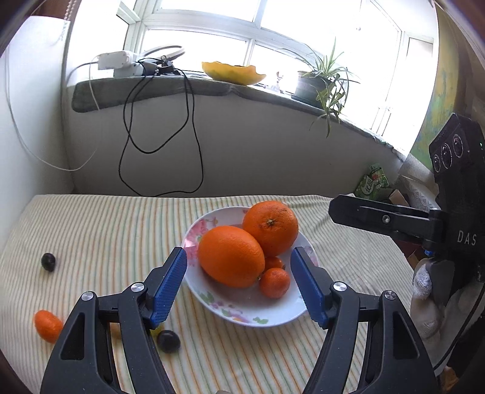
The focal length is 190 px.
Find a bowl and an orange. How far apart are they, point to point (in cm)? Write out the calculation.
Bowl: pixel (245, 307), depth ≈ 17.6 cm
Orange: pixel (231, 256), depth ≈ 17.5 cm
Gap in the image plane ≈ 6.1 cm
Depth gap = 17.6 − 17.5 = 0.1 cm
Total distance = √(gap in the image plane² + depth gap²) = √(6.1² + 0.1²) = 6.1 cm
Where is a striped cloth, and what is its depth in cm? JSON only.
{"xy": [106, 242], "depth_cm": 20.4}
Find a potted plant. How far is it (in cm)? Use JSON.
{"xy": [322, 86], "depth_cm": 41.8}
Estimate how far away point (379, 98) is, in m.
1.30
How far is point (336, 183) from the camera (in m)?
0.74
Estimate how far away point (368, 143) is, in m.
0.64
